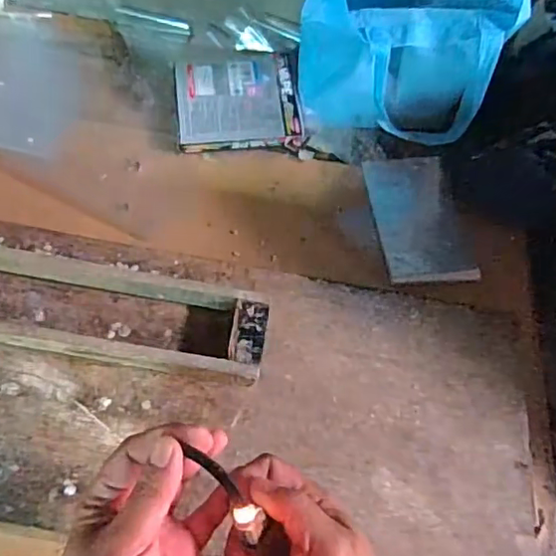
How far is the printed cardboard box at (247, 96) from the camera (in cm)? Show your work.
Opposite edges: (175, 102), (297, 102)
Actual size ≈ 16.6 cm
Size in the image = 297 − 175 = 122 px
Focal length ≈ 570 px
Depth = focal length × actual size / size in the image = 570 × 16.6 / 122 = 77.6 cm
